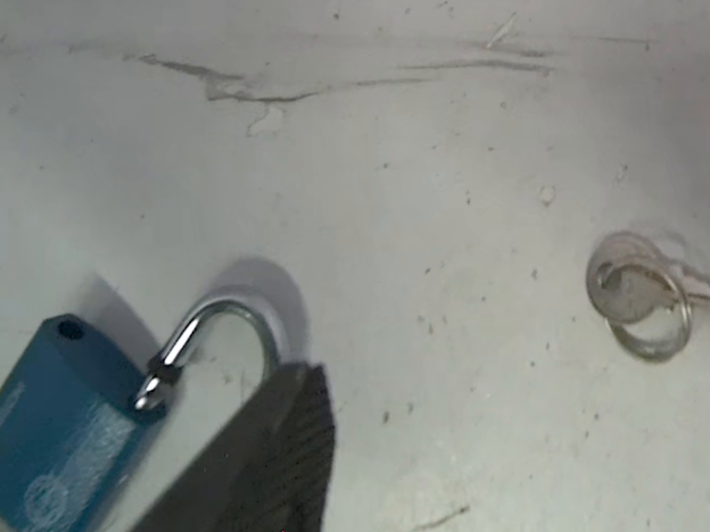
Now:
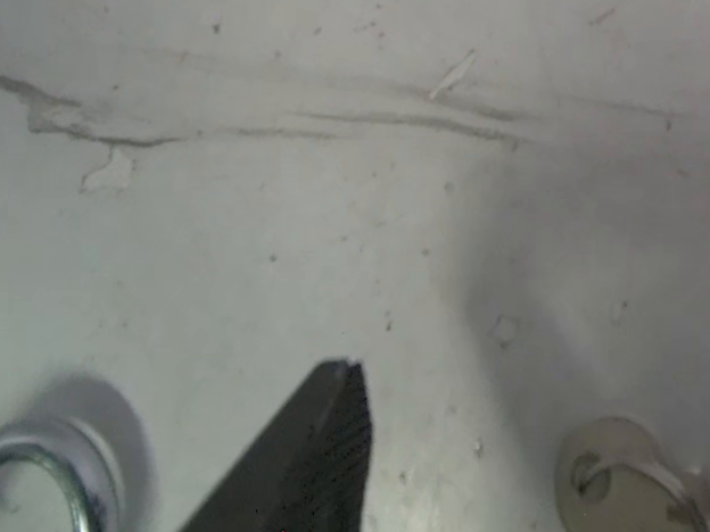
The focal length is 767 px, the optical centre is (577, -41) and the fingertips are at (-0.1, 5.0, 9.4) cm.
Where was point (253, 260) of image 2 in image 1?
[372, 169]
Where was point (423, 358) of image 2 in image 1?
[493, 219]
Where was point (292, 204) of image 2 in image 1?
[397, 128]
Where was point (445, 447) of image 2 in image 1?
[512, 275]
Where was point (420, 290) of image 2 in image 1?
[488, 174]
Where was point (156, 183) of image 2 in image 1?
[300, 125]
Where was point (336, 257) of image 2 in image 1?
[429, 160]
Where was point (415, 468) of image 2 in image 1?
[492, 292]
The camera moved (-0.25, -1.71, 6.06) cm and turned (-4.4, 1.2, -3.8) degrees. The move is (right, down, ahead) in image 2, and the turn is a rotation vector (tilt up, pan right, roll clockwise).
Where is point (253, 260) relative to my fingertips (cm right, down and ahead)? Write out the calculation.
Same point in image 1: (372, 169)
Lens distortion: small
Corrected for the turn = (372, 169) rotated by (4.4, -1.2, 3.8) degrees = (347, 94)
Shift in y = 94 − 260 = -166 px
Pixels from centre = 94 − (-41) = 135 px
Depth = (focal length × move down − pixels from centre × move ahead) / shift = (767 × (-1.71) − 135 × 6.06) / (-166) = (-1311.57 − 818.1) / (-166) = -2129.67 / (-166) = 12.8 cm
Right of the camera ≈ -5.4 cm
Down from the camera ≈ 4.7 cm
Offset = (right, down, depth) − fingertips = (-5.4, 4.7, 12.8) − (-0.1, 5.0, 9.4) = (-5.3, -0.3, 3.4) cm
Would the fingertips close on that exact spot? no
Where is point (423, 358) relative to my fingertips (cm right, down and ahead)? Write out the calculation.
Same point in image 1: (493, 219)
Lens distortion: small
Corrected for the turn = (493, 219) rotated by (4.4, -1.2, 3.8) degrees = (464, 149)
Shift in y = 149 − 358 = -209 px
Pixels from centre = 149 − (-41) = 190 px
Depth = (focal length × move down − pixels from centre × move ahead) / shift = (767 × (-1.71) − 190 × 6.06) / (-209) = (-1311.57 − 1151.4) / (-209) = -2462.97 / (-209) = 11.8 cm
Right of the camera ≈ -2.4 cm
Down from the camera ≈ 5.8 cm
Offset = (right, down, depth) − fingertips = (-2.4, 5.8, 11.8) − (-0.1, 5.0, 9.4) = (-2.3, 0.8, 2.4) cm
Would the fingertips close on that exact spot? no
